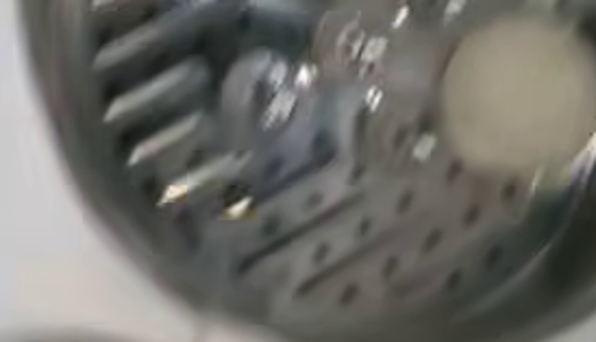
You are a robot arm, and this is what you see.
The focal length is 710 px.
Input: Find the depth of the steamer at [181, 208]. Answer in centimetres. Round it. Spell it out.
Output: Thirty-three centimetres.
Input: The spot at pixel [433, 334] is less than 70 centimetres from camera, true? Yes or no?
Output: Yes.
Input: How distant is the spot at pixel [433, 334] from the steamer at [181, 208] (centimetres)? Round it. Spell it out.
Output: Thirteen centimetres.
